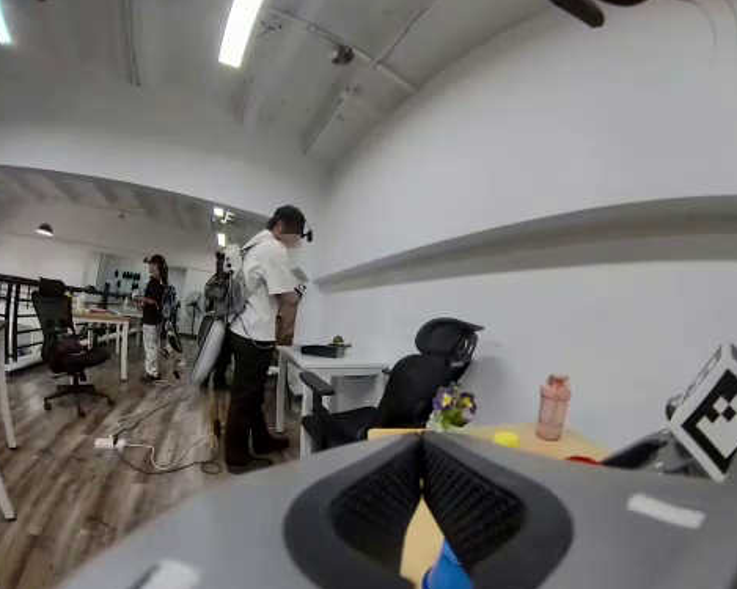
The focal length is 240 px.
How far apart are the spot at [491, 162] and the spot at [431, 117] in real space, point to point?
a. 289.7 cm
b. 155.1 cm
c. 83.0 cm
Answer: c.
Estimate the distance between the camera and the spot at [459, 501].
a. 4.6 cm
b. 3.2 cm
c. 2.2 cm
d. 6.7 cm
Answer: d.
What's nearer the camera in this picture, the spot at [557, 311] or the spot at [305, 365]?
a. the spot at [557, 311]
b. the spot at [305, 365]
Answer: a.
Estimate the camera's range to the spot at [491, 162].
a. 31.0 cm
b. 173.0 cm
c. 97.5 cm
d. 55.0 cm
Answer: c.
At what distance from the camera does the spot at [431, 117] appear?
a. 147.4 cm
b. 88.5 cm
Answer: a.
So which is further, the spot at [469, 283] or the spot at [299, 407]?
a. the spot at [469, 283]
b. the spot at [299, 407]
Answer: b.
